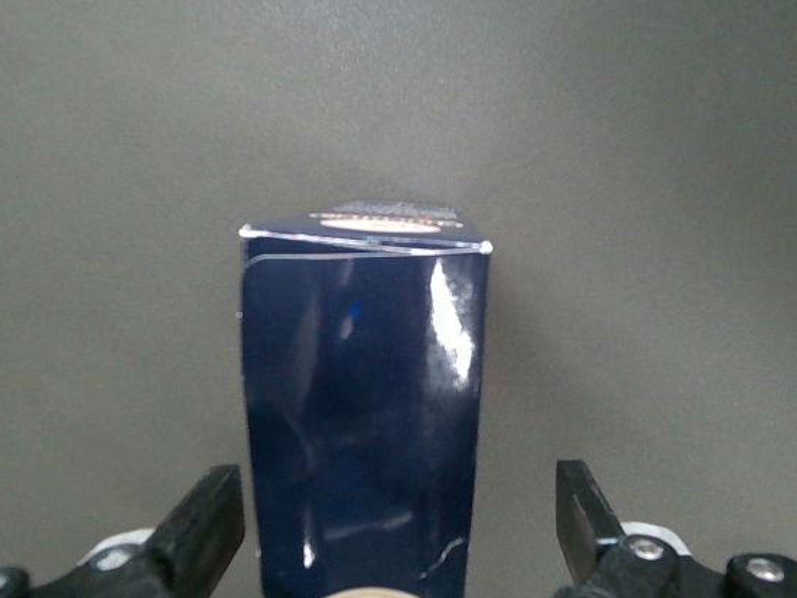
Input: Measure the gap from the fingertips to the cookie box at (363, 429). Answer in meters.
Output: Estimated at 0.064 meters.
